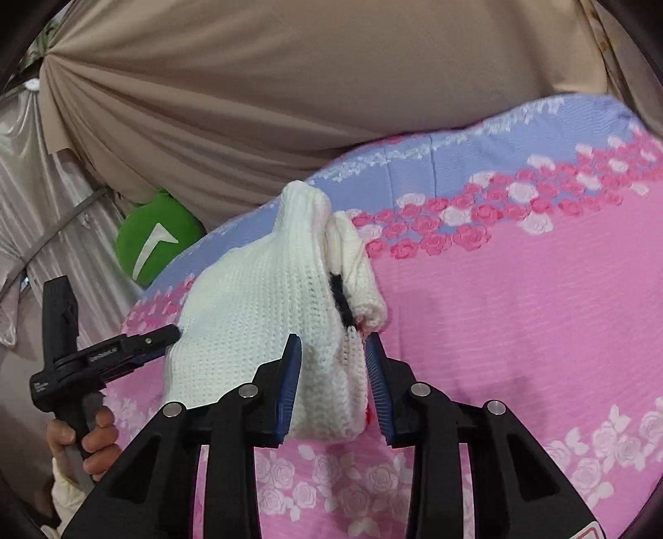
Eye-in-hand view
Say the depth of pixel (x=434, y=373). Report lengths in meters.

0.154 meters

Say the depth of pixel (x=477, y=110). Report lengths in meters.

0.358 meters

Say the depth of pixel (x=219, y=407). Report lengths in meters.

0.068 meters

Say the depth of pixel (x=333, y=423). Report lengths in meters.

0.122 meters

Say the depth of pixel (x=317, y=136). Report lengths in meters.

0.477 meters

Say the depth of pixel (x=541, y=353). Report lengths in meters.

0.120 meters

